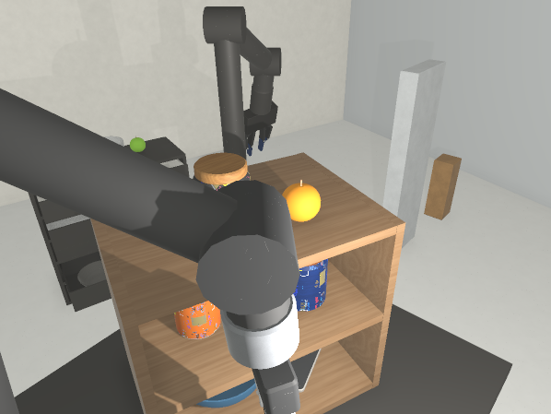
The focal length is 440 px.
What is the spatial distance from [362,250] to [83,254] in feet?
5.79

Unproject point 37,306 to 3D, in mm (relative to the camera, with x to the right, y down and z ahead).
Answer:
(-1211, 506, 2216)

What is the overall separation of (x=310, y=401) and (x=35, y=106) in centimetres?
70.0

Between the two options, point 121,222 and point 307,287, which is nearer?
point 121,222

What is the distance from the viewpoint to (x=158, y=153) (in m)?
2.23

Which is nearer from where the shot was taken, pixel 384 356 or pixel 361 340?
pixel 361 340

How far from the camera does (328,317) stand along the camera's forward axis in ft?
2.44

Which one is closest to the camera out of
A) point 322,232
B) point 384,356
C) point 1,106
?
point 1,106

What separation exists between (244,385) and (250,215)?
601 mm

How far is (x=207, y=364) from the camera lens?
2.171 feet

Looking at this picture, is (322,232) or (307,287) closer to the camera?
(322,232)

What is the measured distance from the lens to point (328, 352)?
0.90 m

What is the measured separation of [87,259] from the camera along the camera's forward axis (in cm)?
221.0

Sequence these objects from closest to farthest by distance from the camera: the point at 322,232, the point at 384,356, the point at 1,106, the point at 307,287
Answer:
1. the point at 1,106
2. the point at 322,232
3. the point at 307,287
4. the point at 384,356

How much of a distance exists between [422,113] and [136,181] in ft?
6.76

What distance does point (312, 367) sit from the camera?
34.05 inches

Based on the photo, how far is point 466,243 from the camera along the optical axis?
263.6 centimetres

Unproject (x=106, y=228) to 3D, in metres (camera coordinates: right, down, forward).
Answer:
(-0.255, 0.032, 0.658)

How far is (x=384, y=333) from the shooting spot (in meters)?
0.78

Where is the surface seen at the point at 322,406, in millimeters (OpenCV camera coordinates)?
(85, 364, 800)

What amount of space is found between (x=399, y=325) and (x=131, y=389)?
58.5cm

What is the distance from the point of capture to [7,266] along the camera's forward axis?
98.49 inches

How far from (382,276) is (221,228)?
0.46 metres
